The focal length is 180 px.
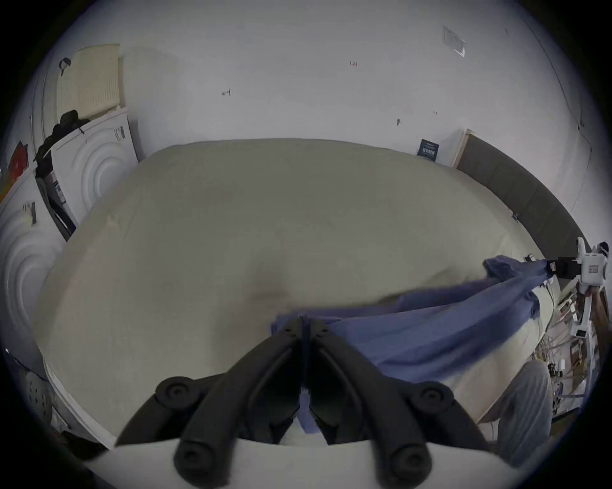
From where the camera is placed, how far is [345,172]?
1.758ft

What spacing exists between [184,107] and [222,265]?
1034 mm

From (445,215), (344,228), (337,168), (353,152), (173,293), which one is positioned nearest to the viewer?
(173,293)

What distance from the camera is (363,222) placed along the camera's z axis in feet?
1.157

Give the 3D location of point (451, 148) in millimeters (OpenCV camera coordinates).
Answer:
(1091, -727, 937)

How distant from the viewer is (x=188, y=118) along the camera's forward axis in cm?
69.6

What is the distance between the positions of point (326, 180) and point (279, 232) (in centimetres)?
24.3

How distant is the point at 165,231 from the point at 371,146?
3.390 ft

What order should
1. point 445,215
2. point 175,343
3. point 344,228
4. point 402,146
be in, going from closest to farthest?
1. point 175,343
2. point 344,228
3. point 445,215
4. point 402,146

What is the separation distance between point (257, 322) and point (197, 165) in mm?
595

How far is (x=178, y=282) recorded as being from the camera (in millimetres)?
222

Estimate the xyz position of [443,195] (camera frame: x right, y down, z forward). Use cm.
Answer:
(50.9, -18.5, 52.9)

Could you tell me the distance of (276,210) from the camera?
13.99 inches

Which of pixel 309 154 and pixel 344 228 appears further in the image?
pixel 309 154

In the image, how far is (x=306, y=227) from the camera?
0.326 m

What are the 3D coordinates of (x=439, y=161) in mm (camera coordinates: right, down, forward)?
(997, -632, 1018)

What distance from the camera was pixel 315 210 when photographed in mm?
366

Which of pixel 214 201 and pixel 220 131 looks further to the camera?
pixel 220 131

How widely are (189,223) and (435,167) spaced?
46.67 inches

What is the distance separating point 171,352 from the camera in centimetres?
15.5

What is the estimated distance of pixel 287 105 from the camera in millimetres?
753

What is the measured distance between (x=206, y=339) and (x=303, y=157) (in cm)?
61.9

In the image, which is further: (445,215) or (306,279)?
(445,215)
